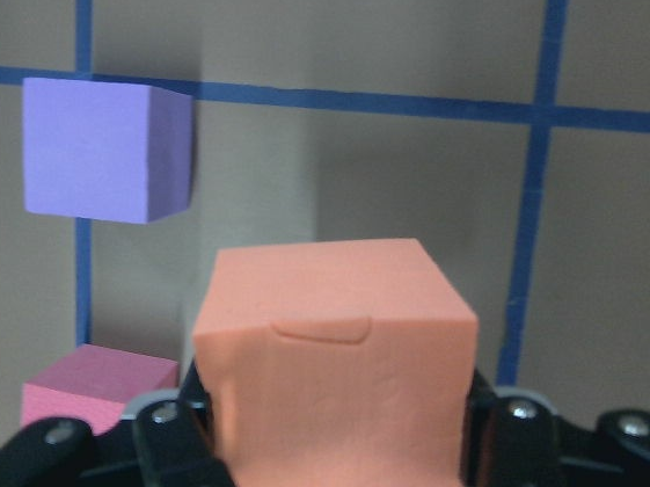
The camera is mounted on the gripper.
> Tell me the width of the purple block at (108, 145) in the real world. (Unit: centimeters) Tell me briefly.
8.1 centimetres or so.
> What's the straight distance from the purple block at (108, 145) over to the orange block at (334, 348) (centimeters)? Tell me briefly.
About 17.0 centimetres, straight-line.
